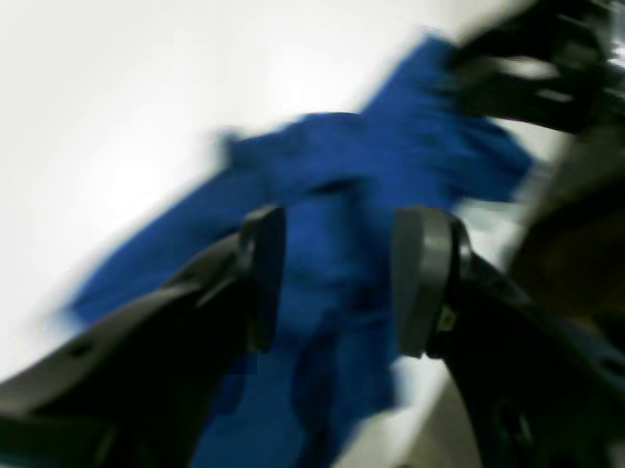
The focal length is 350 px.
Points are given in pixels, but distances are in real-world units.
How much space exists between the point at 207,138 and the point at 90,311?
11.6 cm

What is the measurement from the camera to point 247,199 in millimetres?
217

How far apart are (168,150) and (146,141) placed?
12 mm

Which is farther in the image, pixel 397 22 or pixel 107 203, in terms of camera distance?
pixel 397 22

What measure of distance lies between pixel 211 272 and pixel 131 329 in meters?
0.02

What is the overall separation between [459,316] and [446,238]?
19 mm

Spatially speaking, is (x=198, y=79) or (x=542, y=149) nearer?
(x=198, y=79)

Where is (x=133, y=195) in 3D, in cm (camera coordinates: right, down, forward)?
(-9.8, -2.1, 20.6)

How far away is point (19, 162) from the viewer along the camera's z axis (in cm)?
19.2

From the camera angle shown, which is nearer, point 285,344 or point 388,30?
point 285,344

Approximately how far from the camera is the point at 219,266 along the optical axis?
0.286 feet

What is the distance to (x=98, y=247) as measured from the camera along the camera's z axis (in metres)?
0.19

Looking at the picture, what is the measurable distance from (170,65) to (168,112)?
0.110 feet

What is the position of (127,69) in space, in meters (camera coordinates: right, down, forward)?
(-0.110, -0.099, 0.224)

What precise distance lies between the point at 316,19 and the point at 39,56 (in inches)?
7.45

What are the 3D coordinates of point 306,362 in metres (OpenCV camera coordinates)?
(-0.002, 0.072, 0.198)

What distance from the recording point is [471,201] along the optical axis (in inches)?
11.31

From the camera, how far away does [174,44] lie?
0.786 feet

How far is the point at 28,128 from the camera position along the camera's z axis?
0.20 m

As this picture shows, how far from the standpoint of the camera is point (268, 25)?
270 millimetres

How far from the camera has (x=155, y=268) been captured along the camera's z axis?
201 millimetres
